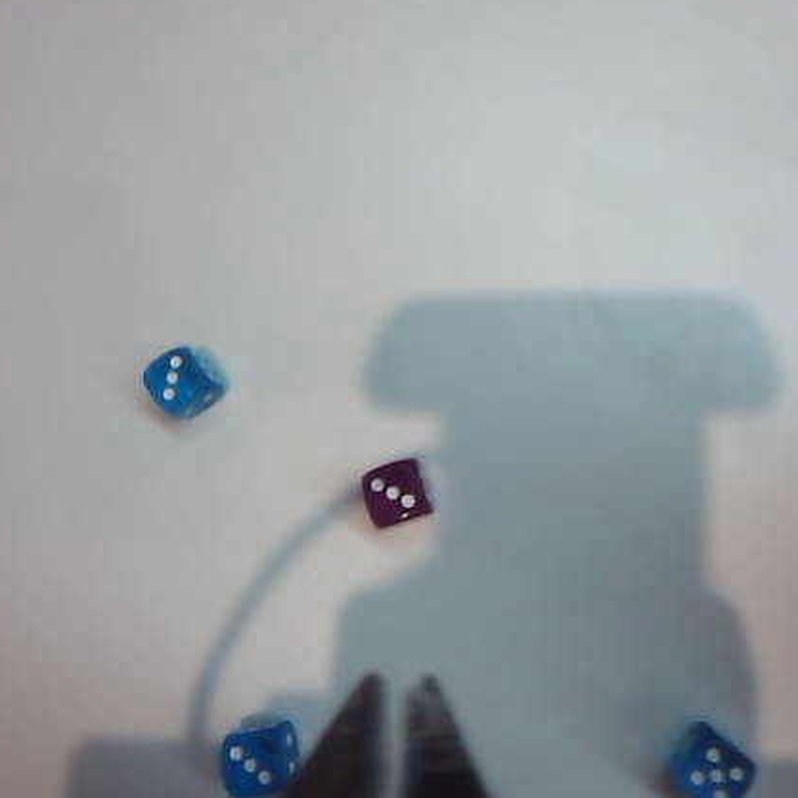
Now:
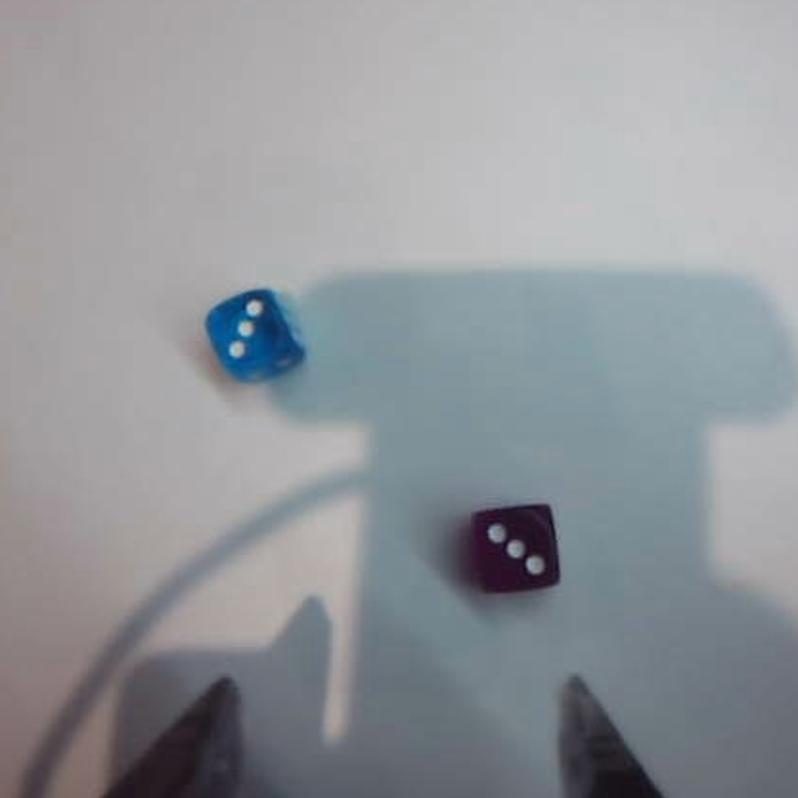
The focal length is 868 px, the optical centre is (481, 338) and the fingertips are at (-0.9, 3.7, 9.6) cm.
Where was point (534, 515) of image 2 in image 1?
[405, 467]
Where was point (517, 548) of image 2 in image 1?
[393, 492]
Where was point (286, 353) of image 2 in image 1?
[207, 390]
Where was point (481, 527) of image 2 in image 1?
[367, 483]
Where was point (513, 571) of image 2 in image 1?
[393, 508]
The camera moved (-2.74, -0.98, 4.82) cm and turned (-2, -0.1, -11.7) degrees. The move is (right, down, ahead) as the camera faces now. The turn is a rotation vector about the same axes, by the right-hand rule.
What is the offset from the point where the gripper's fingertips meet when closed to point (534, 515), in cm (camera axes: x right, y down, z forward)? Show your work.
Same point in image 1: (405, 467)
Lens distortion: small
Corrected for the turn = (405, 467) rotated by (2, 0.1, 11.7) degrees = (385, 419)
Shift in x = 385 - 534 = -149 px
Pixels from centre = 385 - 481 = -96 px
Depth = (focal length · move right - pixels from centre · move ahead) / shift = (868 · (-2.74) - (-96) · 4.82) / (-149) = (-2378.32 - (-462.72)) / (-149) = -1915.6 / (-149) = 12.9 cm
Right of the camera = (x - centre x) · depth / focal length = (534 - 481) · 12.9 / 868 = 0.8 cm
Down from the camera = (y - centre y) · depth / focal length = (515 - 338) · 12.9 / 868 = 2.6 cm
Offset = (right, down, depth) - fingertips = (0.8, 2.6, 12.9) - (-0.9, 3.7, 9.6) = (1.7, -1.1, 3.3) cm
Between the fingers? no
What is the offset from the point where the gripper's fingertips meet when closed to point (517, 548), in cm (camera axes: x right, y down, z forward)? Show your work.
Same point in image 1: (393, 492)
Lens distortion: small
Corrected for the turn = (393, 492) rotated by (2, 0.1, 11.7) degrees = (369, 440)
Shift in x = 369 - 517 = -148 px
Pixels from centre = 369 - 481 = -112 px
Depth = (focal length · move right - pixels from centre · move ahead) / shift = (868 · (-2.74) - (-112) · 4.82) / (-148) = (-2378.32 - (-539.84)) / (-148) = -1838.48 / (-148) = 12.4 cm
Right of the camera = (x - centre x) · depth / focal length = (517 - 481) · 12.4 / 868 = 0.5 cm
Down from the camera = (y - centre y) · depth / focal length = (548 - 338) · 12.4 / 868 = 3.0 cm
Offset = (right, down, depth) - fingertips = (0.5, 3.0, 12.4) - (-0.9, 3.7, 9.6) = (1.4, -0.7, 2.8) cm
Between the fingers? no
